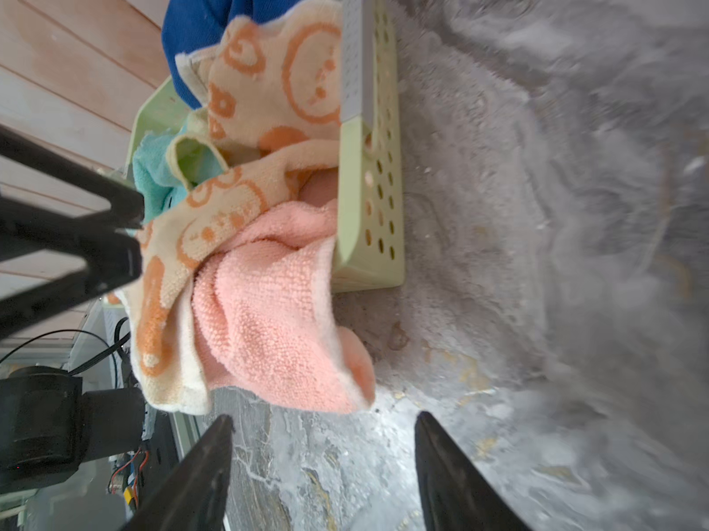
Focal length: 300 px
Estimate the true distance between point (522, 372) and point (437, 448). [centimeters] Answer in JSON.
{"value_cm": 9.3}
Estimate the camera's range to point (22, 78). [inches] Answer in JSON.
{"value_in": 12.2}
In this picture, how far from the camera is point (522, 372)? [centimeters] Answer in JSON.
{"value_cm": 15.2}
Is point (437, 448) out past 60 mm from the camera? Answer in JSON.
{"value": true}
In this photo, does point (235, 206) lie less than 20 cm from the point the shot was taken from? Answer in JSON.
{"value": true}
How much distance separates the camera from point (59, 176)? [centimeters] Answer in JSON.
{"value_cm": 12.4}
